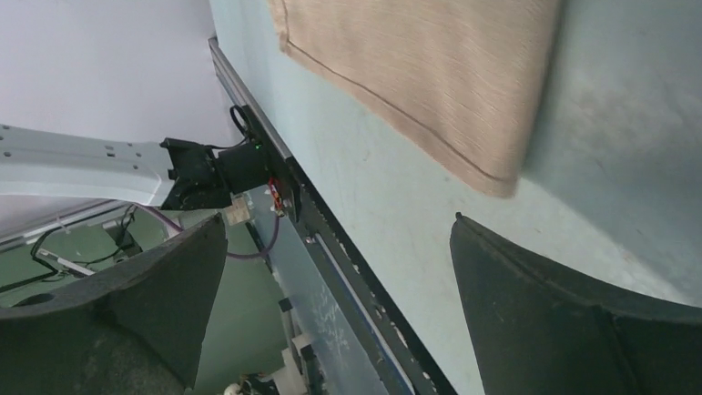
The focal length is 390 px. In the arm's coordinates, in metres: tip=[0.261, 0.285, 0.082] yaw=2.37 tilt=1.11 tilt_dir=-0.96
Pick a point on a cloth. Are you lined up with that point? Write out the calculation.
Cloth: pixel (425, 33)
Where the gripper would land, going straight down: (457, 176)
Gap right in the picture ≈ -0.047 m
Gap up in the picture ≈ 0.045 m
Picture right, in the arm's axes = (cos(yaw), sin(yaw)) = (cos(2.37), sin(2.37)) = (-0.717, 0.697)
Picture up, in the arm's axes = (-sin(yaw), cos(yaw)) = (-0.697, -0.717)
Move = gap right × picture right + gap up × picture up = -0.047 × (-0.717, 0.697) + 0.045 × (-0.697, -0.717) = (0.002, -0.065) m
Target = tip + move = (0.261, 0.285) + (0.002, -0.065) = (0.263, 0.220) m
Length of the move = √(0.002² + (-0.065)²) = 0.065 m
Lined up (within 0.02 m)? 0.065 ≥ 0.02, so no
